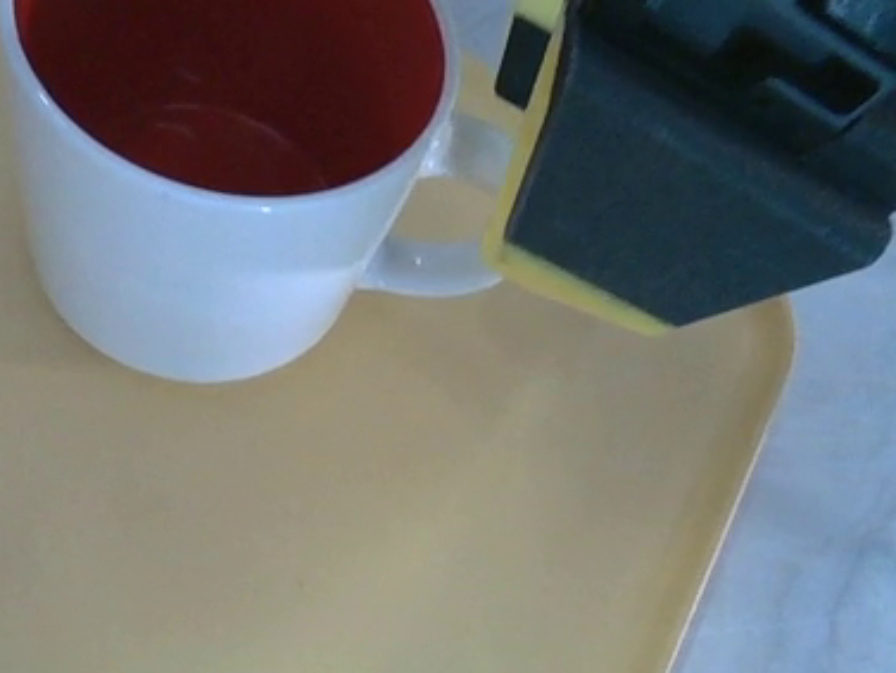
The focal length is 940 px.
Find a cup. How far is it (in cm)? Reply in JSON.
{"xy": [231, 51], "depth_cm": 22.1}
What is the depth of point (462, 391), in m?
0.243
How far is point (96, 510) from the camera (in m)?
0.211
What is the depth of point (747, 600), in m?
0.242
